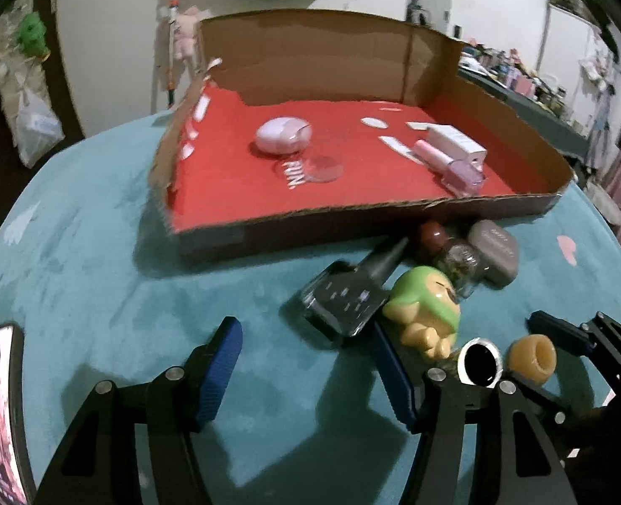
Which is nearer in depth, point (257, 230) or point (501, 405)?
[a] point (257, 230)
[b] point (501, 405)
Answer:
[b]
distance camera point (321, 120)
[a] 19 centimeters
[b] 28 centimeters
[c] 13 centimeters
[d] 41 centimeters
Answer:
[b]
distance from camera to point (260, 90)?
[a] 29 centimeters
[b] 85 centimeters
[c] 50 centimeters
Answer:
[a]
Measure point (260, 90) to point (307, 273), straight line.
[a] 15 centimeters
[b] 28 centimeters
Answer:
[b]
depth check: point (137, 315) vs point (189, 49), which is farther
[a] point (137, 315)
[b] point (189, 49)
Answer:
[b]
